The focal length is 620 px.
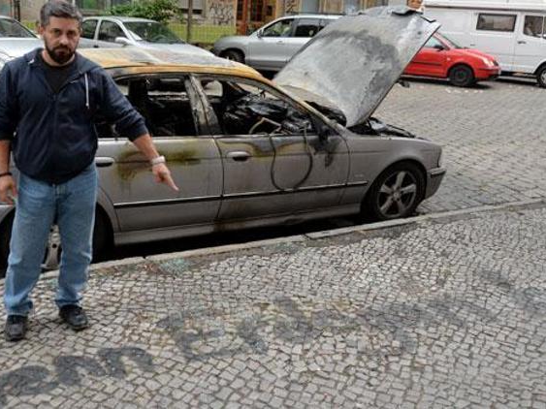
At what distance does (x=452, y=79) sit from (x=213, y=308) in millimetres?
14678

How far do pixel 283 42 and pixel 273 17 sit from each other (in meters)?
8.33

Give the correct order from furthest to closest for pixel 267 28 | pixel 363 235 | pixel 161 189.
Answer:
1. pixel 267 28
2. pixel 363 235
3. pixel 161 189

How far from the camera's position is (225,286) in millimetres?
4276

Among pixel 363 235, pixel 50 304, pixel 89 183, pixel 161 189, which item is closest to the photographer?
pixel 89 183

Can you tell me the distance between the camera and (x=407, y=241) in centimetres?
540

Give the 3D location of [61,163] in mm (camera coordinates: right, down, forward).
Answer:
(-1037, -202, 2996)

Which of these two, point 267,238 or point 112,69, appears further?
point 267,238

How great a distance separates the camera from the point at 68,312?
361cm

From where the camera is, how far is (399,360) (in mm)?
3593

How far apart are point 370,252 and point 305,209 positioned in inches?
28.6

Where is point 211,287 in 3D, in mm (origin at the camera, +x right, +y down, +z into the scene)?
(-420, 570, 4234)

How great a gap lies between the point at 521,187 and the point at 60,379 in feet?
20.2

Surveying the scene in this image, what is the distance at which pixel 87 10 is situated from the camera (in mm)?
19359

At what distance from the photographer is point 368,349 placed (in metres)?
3.67

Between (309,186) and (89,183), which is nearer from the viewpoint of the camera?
(89,183)

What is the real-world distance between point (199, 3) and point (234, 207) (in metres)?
18.1

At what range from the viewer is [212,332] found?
3683 millimetres

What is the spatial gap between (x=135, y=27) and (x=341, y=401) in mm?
11495

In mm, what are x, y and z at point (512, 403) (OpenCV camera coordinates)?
(1257, 1047, 3289)

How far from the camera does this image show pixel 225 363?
11.2 ft

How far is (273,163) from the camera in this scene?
5.04 metres

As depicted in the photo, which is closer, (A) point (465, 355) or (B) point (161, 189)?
(A) point (465, 355)
